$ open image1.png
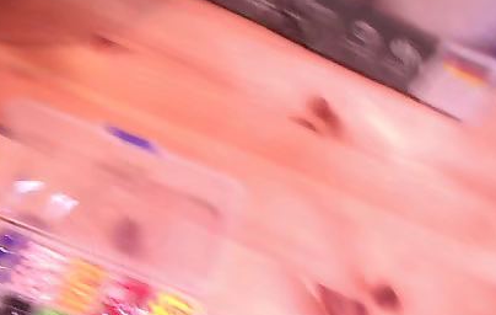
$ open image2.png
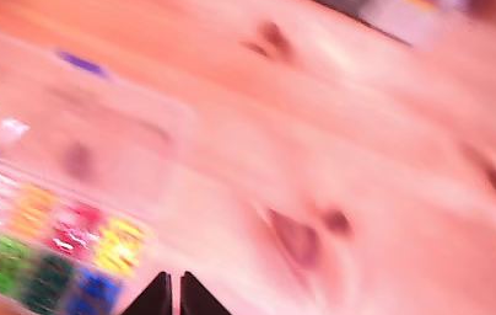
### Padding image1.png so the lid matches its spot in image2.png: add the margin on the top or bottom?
bottom

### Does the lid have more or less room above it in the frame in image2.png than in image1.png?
less

